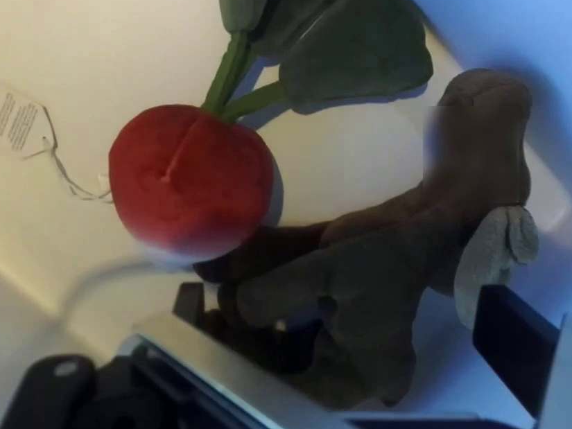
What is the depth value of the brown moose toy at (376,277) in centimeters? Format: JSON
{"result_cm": 23.9}
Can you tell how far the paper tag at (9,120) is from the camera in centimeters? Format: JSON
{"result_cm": 26.9}
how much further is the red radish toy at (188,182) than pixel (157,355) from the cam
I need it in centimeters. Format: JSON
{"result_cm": 11.1}
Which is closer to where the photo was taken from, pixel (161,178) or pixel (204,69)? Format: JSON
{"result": "pixel (161,178)"}
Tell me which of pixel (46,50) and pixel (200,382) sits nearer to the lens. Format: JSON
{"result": "pixel (200,382)"}
